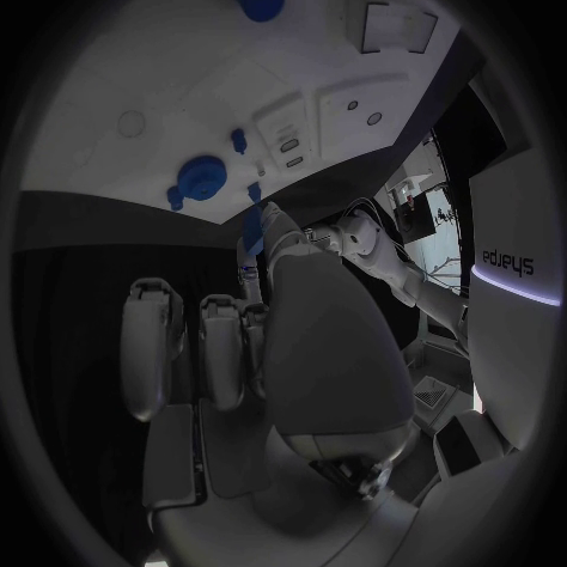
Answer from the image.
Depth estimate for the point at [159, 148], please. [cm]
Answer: approx. 10.3 cm
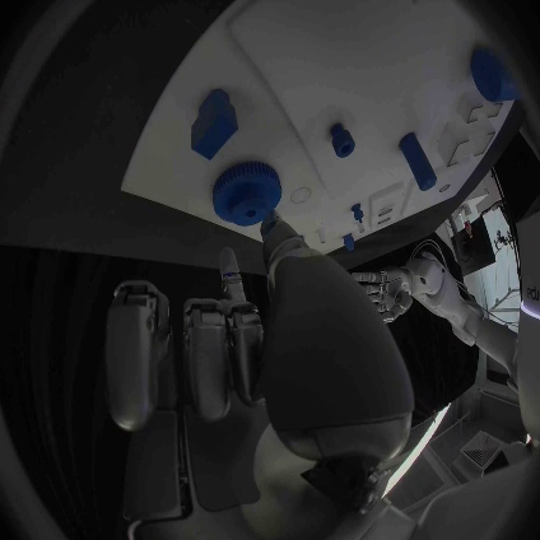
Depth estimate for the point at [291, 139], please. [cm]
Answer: approx. 11.1 cm
